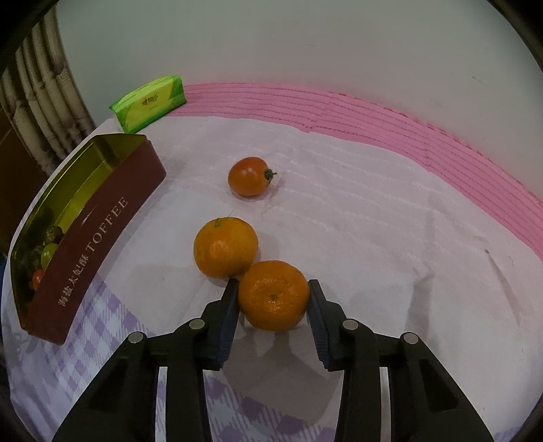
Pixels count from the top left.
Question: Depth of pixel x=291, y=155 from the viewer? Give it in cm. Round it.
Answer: 20

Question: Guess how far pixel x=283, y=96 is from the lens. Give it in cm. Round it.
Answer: 28

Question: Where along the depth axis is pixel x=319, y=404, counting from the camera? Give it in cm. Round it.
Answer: 9

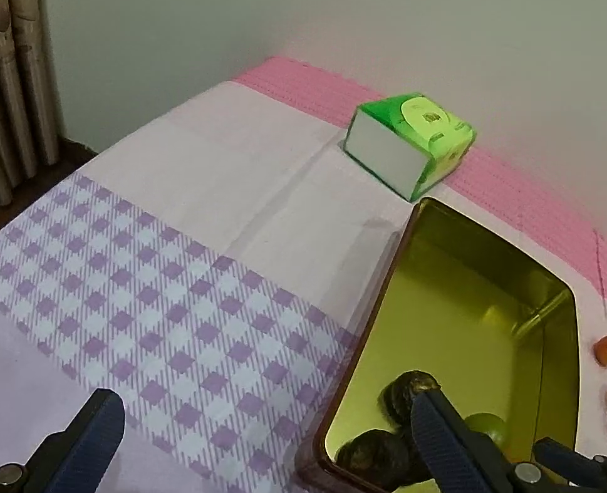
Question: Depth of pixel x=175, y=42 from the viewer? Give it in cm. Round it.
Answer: 64

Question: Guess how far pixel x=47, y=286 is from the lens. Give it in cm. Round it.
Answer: 23

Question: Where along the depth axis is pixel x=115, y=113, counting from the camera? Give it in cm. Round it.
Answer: 83

